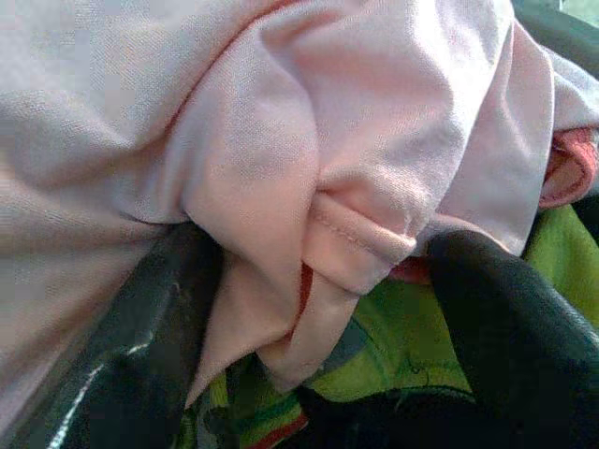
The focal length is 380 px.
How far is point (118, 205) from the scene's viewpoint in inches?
3.04

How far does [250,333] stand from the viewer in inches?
3.13

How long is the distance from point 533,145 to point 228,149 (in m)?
0.081

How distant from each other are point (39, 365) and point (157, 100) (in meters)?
0.059

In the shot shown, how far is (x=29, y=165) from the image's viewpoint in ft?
0.219

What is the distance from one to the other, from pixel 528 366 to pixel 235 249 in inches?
2.23

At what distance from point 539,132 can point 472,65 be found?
0.032 m

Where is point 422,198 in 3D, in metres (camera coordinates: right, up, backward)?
(0.024, 0.005, -0.074)

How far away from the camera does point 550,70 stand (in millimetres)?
104

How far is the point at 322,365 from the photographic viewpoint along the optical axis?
0.092 meters

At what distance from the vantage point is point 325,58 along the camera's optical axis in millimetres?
75

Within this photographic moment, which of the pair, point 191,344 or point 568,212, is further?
point 568,212

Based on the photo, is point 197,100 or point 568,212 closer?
point 197,100

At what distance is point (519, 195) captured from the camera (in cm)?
9.9

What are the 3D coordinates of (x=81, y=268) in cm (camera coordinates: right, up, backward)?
(-4.5, -0.9, -7.7)

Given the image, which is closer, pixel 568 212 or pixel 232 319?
pixel 232 319

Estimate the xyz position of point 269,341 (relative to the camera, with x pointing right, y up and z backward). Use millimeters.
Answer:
(-7, -25, -80)

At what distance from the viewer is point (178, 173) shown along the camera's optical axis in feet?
0.247

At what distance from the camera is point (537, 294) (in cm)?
6.5

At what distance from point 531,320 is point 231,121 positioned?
0.063m

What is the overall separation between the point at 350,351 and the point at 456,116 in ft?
0.199
